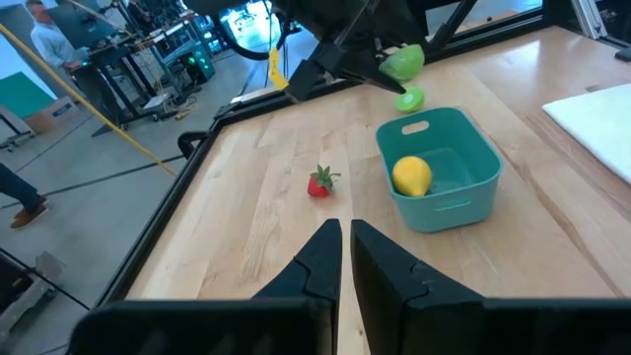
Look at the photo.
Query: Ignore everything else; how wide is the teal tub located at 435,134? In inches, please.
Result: 4.6 in
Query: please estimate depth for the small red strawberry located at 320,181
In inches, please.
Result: 16.2 in
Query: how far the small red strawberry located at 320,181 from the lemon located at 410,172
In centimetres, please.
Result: 11.7 cm
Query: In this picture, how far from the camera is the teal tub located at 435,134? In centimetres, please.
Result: 40.5 cm
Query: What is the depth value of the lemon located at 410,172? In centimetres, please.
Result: 34.6 cm
